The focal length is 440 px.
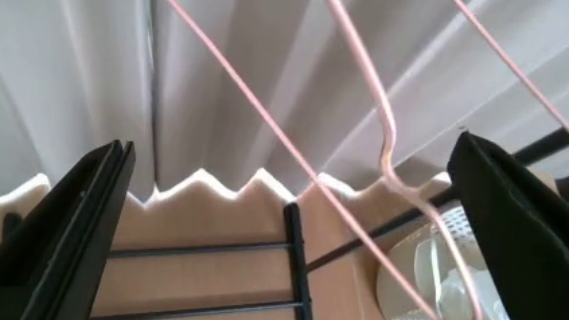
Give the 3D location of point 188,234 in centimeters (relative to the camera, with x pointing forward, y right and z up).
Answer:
(121.3, -26.8, -20.7)

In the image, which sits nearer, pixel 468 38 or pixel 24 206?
pixel 468 38

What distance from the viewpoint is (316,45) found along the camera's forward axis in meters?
0.737

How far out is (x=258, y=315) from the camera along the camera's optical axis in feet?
3.864

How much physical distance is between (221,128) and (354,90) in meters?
0.303

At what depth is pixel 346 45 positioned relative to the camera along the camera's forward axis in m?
0.743

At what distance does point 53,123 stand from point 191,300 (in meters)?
0.598

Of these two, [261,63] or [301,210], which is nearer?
[261,63]

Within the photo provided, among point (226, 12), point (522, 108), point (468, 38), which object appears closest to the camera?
point (226, 12)

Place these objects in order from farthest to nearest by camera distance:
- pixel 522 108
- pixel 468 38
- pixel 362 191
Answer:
1. pixel 362 191
2. pixel 522 108
3. pixel 468 38

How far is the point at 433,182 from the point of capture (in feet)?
4.727

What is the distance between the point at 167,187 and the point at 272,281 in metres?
0.390

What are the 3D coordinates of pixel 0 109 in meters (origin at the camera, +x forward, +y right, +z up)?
(0.746, -0.500, 0.089)

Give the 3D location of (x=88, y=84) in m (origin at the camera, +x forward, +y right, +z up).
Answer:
(0.738, -0.337, 0.131)

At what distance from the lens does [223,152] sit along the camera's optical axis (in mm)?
1072

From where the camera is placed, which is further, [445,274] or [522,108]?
[445,274]

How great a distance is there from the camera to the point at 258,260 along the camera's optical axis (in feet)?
4.060

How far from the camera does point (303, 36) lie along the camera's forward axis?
0.667 m

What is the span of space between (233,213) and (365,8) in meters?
0.755

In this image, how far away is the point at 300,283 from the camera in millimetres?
1215

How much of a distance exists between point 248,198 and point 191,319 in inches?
14.71

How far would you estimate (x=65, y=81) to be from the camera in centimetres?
71.0

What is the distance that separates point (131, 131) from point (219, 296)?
1.825 feet
